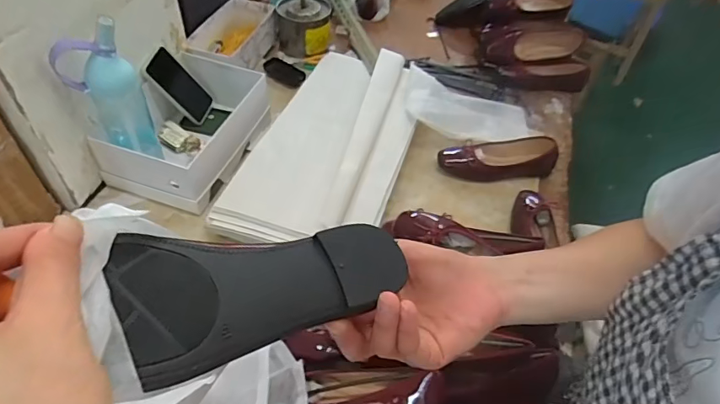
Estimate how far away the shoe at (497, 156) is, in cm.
98.4
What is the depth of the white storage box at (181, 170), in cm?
91.9
